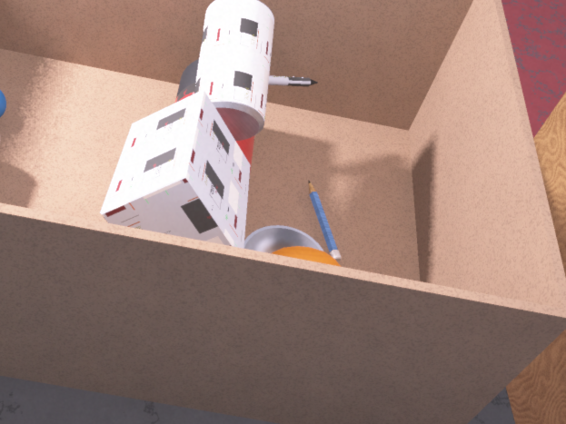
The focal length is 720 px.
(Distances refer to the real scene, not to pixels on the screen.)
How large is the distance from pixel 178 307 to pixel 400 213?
0.37 metres

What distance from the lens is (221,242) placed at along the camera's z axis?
0.50m

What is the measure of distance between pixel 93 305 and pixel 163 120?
0.520 ft

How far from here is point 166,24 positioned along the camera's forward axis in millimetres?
780

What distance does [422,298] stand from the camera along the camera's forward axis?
0.46 meters

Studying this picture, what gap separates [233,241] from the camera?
50.4cm

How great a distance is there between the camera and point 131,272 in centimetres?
45.5

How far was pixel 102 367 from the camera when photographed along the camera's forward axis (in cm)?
55.5

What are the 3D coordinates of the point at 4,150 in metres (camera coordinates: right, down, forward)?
(-0.284, -0.063, 0.724)

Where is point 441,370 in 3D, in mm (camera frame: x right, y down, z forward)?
(112, 113, 522)

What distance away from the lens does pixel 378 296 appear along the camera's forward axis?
45.7 centimetres

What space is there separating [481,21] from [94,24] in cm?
40.4

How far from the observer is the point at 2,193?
0.69 meters

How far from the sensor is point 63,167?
2.383 ft

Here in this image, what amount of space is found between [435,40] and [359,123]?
137 mm

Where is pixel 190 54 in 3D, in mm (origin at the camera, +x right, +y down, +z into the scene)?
(-104, -177, 809)
